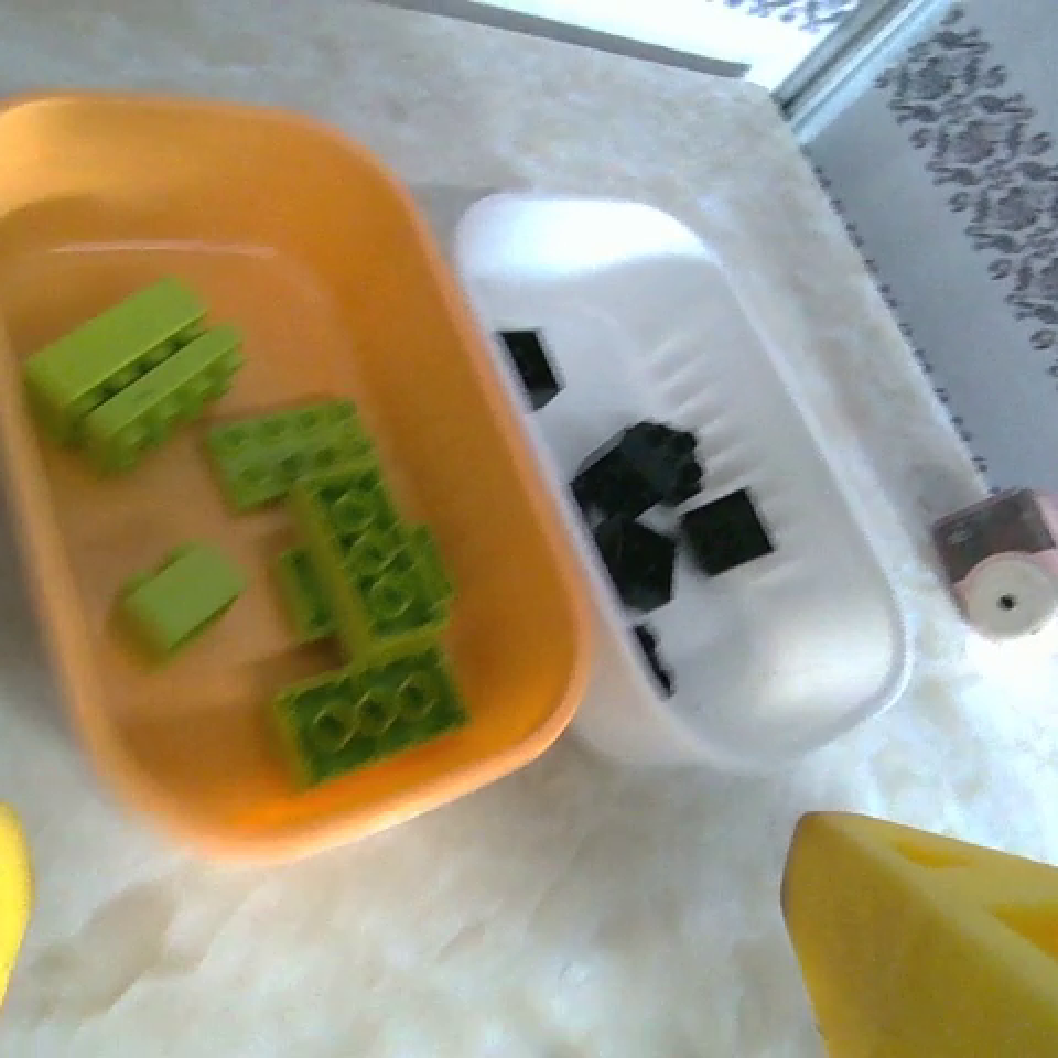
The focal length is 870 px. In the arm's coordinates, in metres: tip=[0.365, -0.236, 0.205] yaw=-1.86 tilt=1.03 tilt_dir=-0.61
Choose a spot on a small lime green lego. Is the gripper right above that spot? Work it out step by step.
Small lime green lego: at (177, 600)
Going straight down, the gripper lands at: (91, 941)
Offset right in the picture ≈ 0.002 m
Offset up in the picture ≈ 0.090 m
Picture right, in the arm's axes = (cos(yaw), sin(yaw)) = (cos(-1.86), sin(-1.86)) = (-0.285, -0.958)
Picture up, in the arm's axes = (-sin(yaw), cos(yaw)) = (0.958, -0.285)
Move = offset right × picture right + offset up × picture up = 0.002 × (-0.285, -0.958) + 0.090 × (0.958, -0.285) = (0.086, -0.028) m
Target = tip + move = (0.365, -0.236) + (0.086, -0.028) = (0.451, -0.264) m
Length of the move = √(0.086² + (-0.028)²) = 0.090 m
Lined up (within 0.02 m)? 0.090 ≥ 0.02, so no
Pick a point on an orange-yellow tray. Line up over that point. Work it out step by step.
Orange-yellow tray: at (84, 197)
Going straight down, the gripper lands at: (91, 941)
Offset right in the picture ≈ -0.050 m
Offset up in the picture ≈ 0.238 m
Picture right, in the arm's axes = (cos(yaw), sin(yaw)) = (cos(-1.86), sin(-1.86)) = (-0.285, -0.958)
Picture up, in the arm's axes = (-sin(yaw), cos(yaw)) = (0.958, -0.285)
Move = offset right × picture right + offset up × picture up = -0.050 × (-0.285, -0.958) + 0.238 × (0.958, -0.285) = (0.242, -0.020) m
Target = tip + move = (0.365, -0.236) + (0.242, -0.020) = (0.607, -0.256) m
Length of the move = √(0.242² + (-0.020)²) = 0.243 m
Lined up already (within 0.02 m)? 0.243 ≥ 0.02, so no
